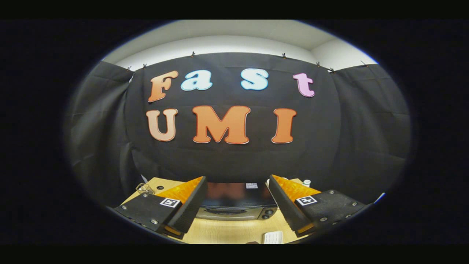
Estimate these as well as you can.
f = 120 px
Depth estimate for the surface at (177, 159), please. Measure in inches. 35.0 in.
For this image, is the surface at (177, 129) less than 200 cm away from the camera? Yes.
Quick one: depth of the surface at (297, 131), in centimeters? 84.4 cm.
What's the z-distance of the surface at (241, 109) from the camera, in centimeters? 80.8 cm.
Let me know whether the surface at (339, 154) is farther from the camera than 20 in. Yes.
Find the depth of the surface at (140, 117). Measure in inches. 31.5 in.
